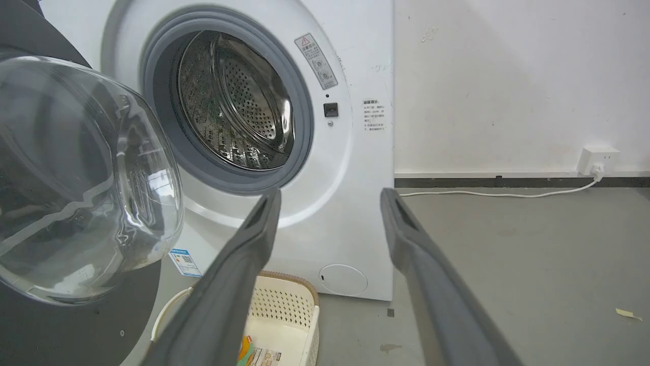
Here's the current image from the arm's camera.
What is the depth value of the spot at column 268, row 307 (centimetres)? A rough figure will do.
=> approx. 58 cm
Estimate the camera's range to the spot at column 255, row 264. I need it in centimetres. A rough figure will do.
=> approx. 8 cm
What depth does the camera see the spot at column 523, row 199 at (centimetres)? A rough figure will do.
=> approx. 85 cm
Is the machine near column 356, row 76 at less than 70 cm from the camera? Write 1 for yes and 0 for no.
=> 1
Would you say the spot at column 549, row 95 lies more than 50 cm from where the camera is? Write 1 for yes and 0 for no.
=> 1
Distance of the spot at column 268, row 333 from camera < 40 cm? Write 1 for yes and 0 for no.
=> 0
Determine whether the spot at column 401, row 93 is positioned at a distance of less than 200 cm from the camera. Write 1 for yes and 0 for no.
=> 1
the spot at column 252, row 180 further than 30 cm from cam
Write 1 for yes and 0 for no.
=> 1
